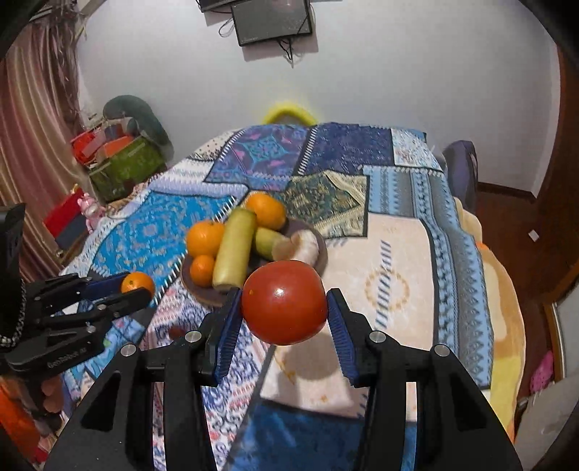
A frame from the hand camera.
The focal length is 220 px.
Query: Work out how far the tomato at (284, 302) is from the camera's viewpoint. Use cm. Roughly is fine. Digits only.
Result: 10
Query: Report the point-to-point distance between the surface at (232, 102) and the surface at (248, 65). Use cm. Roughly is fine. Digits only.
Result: 26
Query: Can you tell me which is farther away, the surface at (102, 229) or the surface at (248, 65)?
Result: surface at (248, 65)
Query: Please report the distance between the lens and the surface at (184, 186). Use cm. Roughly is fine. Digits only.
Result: 48
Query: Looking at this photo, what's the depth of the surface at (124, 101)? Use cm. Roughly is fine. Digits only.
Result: 102
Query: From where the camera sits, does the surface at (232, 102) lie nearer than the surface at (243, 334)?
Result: Nope
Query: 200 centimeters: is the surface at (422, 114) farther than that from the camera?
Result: Nope
